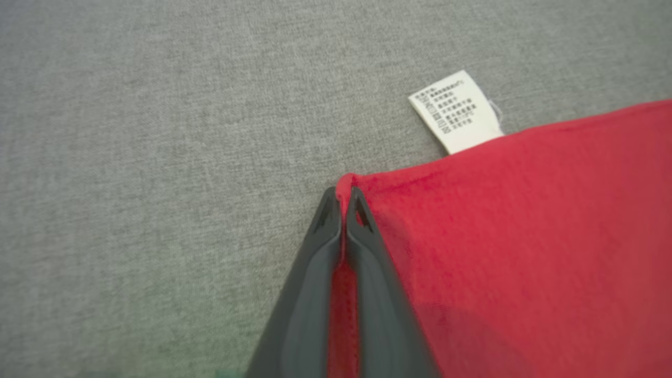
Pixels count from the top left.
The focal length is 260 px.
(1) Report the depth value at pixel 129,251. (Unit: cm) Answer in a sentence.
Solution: The distance from the camera to pixel 129,251 is 8.4 centimeters.
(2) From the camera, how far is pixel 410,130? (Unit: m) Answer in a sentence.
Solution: The distance between the lens and pixel 410,130 is 0.097 meters.
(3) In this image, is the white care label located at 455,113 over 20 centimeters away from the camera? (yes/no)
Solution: No
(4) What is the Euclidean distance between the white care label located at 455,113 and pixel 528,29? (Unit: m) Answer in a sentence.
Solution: The Euclidean distance from the white care label located at 455,113 to pixel 528,29 measures 0.062 meters.
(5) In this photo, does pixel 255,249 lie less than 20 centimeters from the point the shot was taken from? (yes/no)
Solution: Yes
